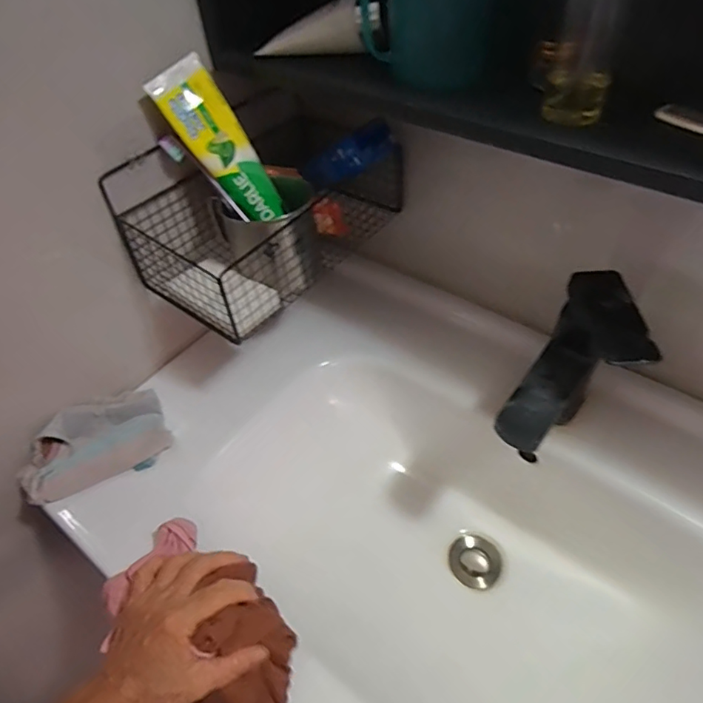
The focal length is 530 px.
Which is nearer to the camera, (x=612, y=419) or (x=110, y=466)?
(x=110, y=466)

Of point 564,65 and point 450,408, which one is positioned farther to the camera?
point 450,408

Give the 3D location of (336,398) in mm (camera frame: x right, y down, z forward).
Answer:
(-18, 56, 625)

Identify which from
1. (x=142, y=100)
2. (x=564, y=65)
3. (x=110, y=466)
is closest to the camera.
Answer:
(x=564, y=65)

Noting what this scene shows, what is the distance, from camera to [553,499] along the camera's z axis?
581 mm

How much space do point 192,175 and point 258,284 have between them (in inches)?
6.35

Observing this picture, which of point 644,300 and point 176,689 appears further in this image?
point 644,300

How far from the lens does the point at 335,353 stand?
635 millimetres

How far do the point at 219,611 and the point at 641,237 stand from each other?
0.554m

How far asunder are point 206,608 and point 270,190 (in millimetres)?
382

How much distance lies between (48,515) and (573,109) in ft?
1.913

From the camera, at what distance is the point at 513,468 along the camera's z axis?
61.2cm

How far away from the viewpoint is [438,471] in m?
0.638

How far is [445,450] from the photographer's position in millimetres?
640

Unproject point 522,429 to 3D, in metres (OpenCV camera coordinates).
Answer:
(0.142, 0.065, 0.435)

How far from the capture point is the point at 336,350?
0.636 meters

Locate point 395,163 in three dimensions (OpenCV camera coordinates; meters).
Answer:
(0.048, -0.206, 0.575)

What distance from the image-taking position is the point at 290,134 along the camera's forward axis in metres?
0.634

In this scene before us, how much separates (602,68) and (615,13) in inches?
1.20

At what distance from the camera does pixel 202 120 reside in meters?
0.496

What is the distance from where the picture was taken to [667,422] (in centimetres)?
59.4

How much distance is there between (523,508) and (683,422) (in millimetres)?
201

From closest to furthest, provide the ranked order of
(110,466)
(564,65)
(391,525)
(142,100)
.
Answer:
(564,65), (142,100), (110,466), (391,525)
